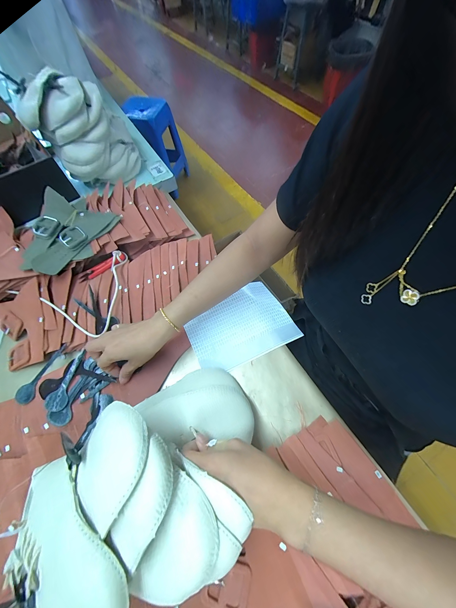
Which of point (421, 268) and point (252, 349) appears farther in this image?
point (252, 349)

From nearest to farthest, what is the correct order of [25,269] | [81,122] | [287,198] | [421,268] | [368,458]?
[421,268] < [287,198] < [368,458] < [25,269] < [81,122]

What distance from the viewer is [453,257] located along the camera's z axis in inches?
6.08

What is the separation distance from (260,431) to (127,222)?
1.575 ft

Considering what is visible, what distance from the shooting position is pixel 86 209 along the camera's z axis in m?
0.488

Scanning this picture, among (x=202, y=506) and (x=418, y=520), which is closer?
(x=202, y=506)

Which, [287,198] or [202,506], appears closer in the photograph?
[202,506]

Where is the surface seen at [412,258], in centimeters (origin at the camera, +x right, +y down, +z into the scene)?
(14.1, -3.5, 17.4)

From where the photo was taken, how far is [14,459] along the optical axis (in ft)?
1.100

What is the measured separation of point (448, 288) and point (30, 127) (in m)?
0.758

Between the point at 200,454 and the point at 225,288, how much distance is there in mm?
235

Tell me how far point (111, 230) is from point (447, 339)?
0.546 metres

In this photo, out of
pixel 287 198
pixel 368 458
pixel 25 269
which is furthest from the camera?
pixel 25 269

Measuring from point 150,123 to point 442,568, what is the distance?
178.7cm

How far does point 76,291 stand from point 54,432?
0.248 m

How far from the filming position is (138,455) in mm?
207

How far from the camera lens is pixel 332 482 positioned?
0.989 ft

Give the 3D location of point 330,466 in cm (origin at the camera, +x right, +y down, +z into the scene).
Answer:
(14.2, 22.5, 31.5)

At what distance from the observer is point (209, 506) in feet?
0.682

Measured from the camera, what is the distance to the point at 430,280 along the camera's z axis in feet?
0.548

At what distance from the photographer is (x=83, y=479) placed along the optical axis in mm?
216

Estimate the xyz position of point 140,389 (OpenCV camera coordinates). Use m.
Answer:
(-0.151, 0.148, 0.392)

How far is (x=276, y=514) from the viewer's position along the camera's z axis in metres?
0.209
